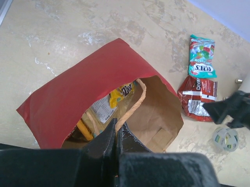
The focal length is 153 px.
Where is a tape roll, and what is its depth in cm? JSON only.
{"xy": [226, 137], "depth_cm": 61.1}
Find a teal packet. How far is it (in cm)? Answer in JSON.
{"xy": [201, 56], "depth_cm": 59.7}
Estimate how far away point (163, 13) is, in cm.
59.0
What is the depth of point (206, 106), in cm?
43.2
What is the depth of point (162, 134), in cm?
41.8
